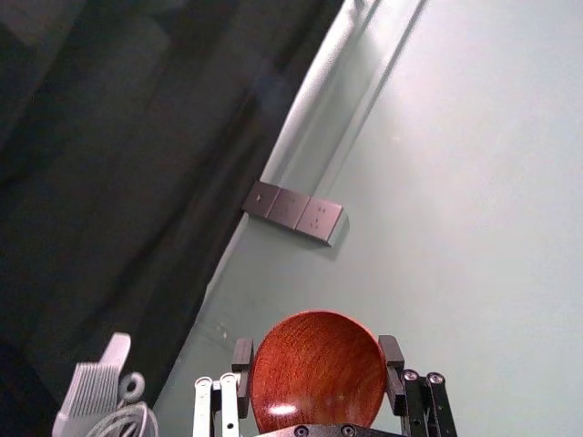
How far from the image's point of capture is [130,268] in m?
0.81

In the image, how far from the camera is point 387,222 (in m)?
0.78

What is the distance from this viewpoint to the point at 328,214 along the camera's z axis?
2.617ft

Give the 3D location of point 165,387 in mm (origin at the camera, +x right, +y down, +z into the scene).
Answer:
(-305, 409, 866)

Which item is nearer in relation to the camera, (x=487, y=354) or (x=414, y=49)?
(x=487, y=354)

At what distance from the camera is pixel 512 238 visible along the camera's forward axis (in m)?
0.66

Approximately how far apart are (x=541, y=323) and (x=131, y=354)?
0.84m

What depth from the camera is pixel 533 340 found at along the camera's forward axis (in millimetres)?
591

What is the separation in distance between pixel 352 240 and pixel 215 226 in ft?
1.12

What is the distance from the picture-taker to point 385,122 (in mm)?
867

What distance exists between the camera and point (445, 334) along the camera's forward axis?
65.0 centimetres

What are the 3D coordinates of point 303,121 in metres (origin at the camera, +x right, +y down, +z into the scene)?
(0.036, -0.266, 0.976)

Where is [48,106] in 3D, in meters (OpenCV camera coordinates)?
(-0.435, -0.202, 0.638)

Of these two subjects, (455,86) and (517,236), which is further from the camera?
(455,86)

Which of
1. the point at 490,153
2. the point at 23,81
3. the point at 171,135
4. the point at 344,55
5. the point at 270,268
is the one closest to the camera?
the point at 23,81

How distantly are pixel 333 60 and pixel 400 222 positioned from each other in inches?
20.72

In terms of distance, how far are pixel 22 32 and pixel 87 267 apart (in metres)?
0.44

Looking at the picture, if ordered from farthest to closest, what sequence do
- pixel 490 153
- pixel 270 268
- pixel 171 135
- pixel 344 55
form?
pixel 344 55, pixel 270 268, pixel 171 135, pixel 490 153

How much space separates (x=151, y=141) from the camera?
776 millimetres

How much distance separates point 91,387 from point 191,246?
0.65 metres

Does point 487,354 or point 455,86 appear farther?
point 455,86

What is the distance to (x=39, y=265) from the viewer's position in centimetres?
70.6

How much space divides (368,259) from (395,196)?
15.2cm
